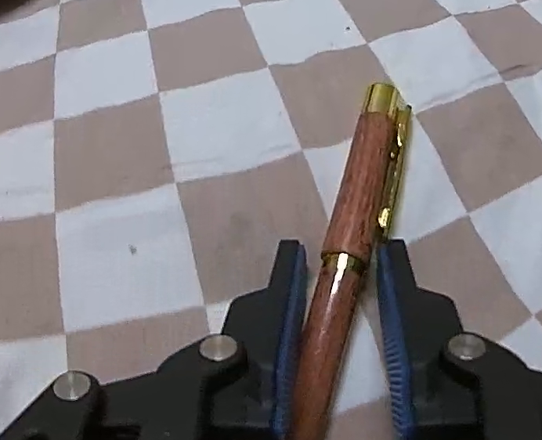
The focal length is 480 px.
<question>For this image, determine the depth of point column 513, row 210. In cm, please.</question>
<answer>12.6 centimetres</answer>
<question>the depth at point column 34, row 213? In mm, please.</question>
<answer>137 millimetres</answer>
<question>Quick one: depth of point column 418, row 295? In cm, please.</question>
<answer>9.7 centimetres</answer>
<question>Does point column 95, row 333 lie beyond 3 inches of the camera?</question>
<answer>yes</answer>
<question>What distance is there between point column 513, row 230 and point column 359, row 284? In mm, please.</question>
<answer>47 millimetres</answer>
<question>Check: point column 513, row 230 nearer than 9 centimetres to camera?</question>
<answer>no</answer>
